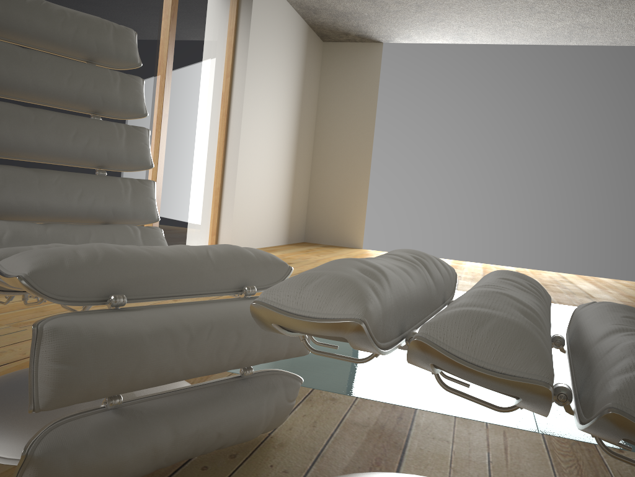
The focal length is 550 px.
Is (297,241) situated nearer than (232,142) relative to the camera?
No

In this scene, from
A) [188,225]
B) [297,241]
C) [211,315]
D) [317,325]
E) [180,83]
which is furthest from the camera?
[297,241]

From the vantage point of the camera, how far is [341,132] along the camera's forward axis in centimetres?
664

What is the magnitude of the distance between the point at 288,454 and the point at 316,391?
0.38 m

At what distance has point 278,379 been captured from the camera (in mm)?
1137

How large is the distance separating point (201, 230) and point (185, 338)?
3.74 metres

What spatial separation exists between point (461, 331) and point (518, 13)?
5.41m

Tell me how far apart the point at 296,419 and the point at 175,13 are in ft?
10.9

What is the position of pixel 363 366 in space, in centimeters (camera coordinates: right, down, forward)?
(15, 46, 174)

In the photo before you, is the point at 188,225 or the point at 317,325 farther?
the point at 188,225

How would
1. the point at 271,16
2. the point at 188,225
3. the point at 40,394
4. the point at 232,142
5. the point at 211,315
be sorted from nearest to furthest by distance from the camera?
1. the point at 40,394
2. the point at 211,315
3. the point at 188,225
4. the point at 232,142
5. the point at 271,16

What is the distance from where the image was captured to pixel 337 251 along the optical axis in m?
5.85

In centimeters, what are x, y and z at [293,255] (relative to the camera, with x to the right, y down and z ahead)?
(-22, 31, 501)

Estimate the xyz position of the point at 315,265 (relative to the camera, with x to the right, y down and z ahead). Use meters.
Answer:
(-0.02, 0.35, 4.39)

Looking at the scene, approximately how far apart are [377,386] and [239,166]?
345 cm

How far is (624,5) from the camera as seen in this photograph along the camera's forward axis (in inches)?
187

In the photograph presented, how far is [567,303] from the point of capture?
143 inches

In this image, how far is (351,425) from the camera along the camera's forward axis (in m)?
1.27

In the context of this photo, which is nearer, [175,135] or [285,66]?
[175,135]

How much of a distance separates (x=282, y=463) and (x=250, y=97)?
413 centimetres

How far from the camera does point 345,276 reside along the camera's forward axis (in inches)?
22.4

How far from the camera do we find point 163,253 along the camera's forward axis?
99 cm

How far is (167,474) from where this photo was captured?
970 millimetres
